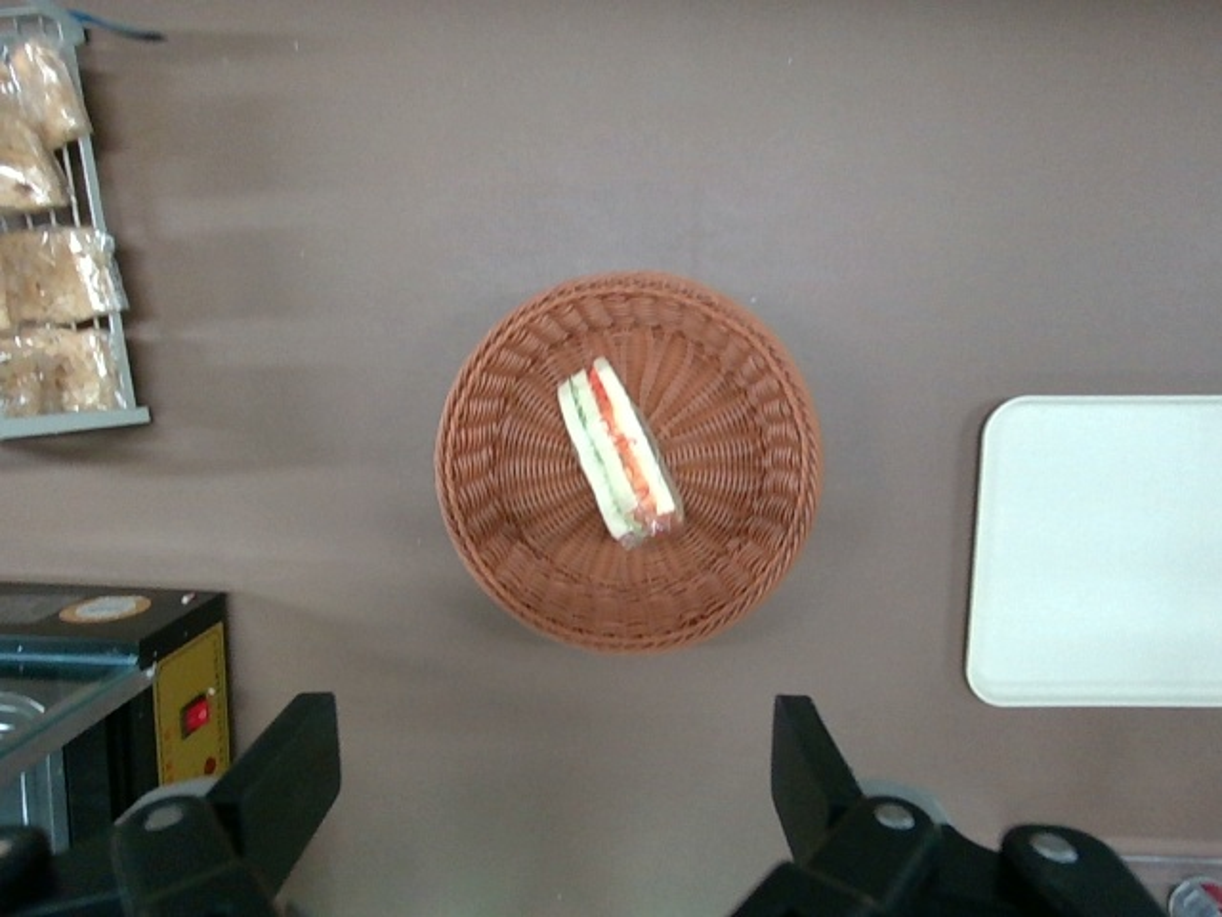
In the real world, how wide is the sandwich at (638, 501), in centimetres? Digits only.
5.4
width of the basket at (715, 383), in centimetres? Digits only.
28.9
How much distance separates the camera from the basket at (715, 383), in centimetres? Digits only.
59.1
what depth is the sandwich at (638, 501) at
In centimetres, please. Digits only.
49.1
